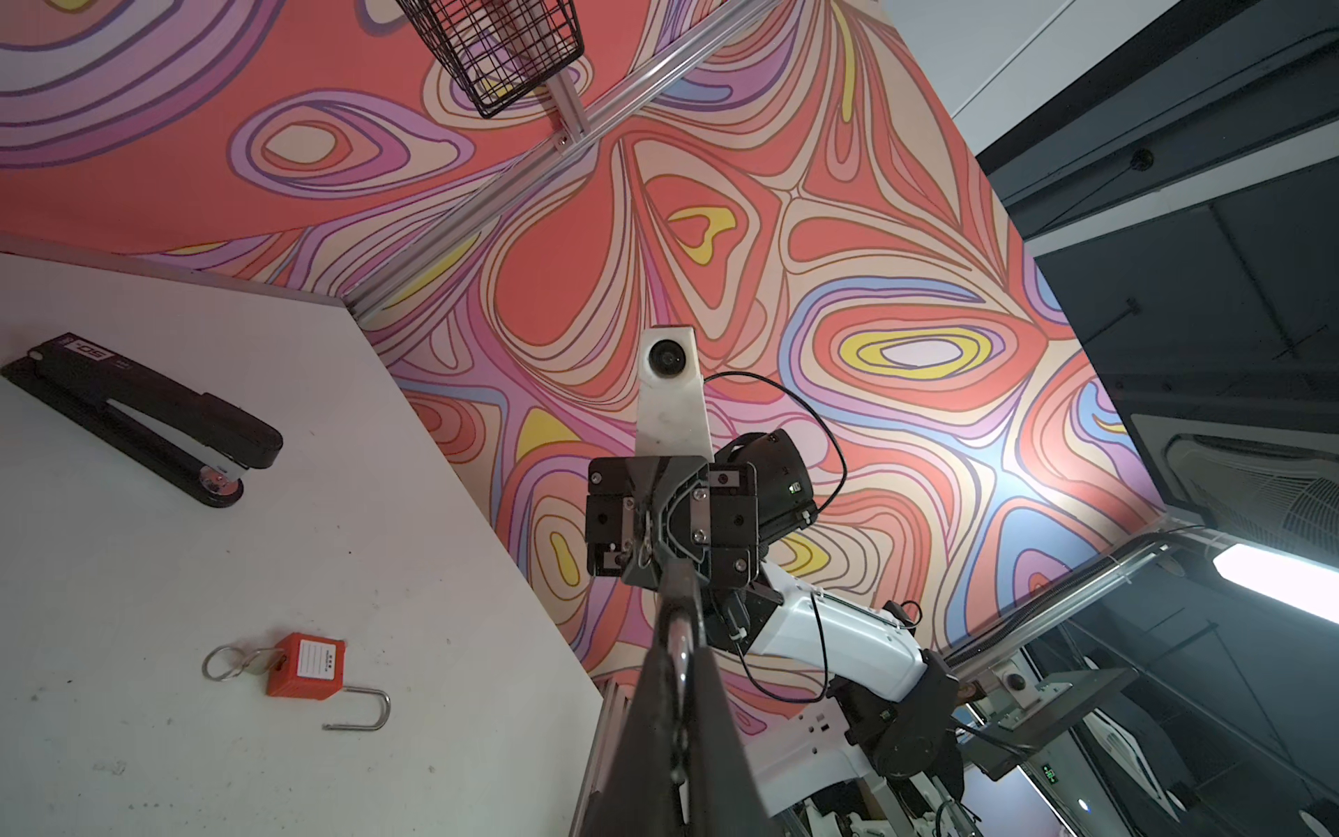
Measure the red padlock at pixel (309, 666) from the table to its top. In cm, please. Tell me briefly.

It's 2.3 cm tall.

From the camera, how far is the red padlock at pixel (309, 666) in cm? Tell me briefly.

It's 37.2 cm away.

